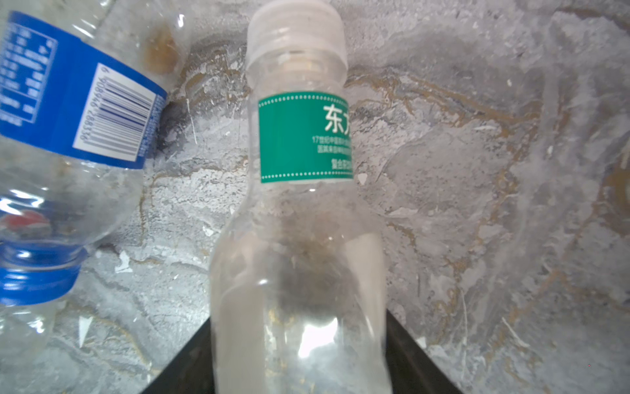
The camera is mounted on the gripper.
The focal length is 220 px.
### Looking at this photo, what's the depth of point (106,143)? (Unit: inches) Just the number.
3.7

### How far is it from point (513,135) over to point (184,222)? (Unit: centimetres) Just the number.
18.6

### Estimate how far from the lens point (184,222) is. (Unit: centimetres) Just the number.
13.4

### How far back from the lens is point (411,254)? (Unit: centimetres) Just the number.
11.7

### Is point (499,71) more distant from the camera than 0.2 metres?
no

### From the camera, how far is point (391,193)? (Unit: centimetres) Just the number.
11.9

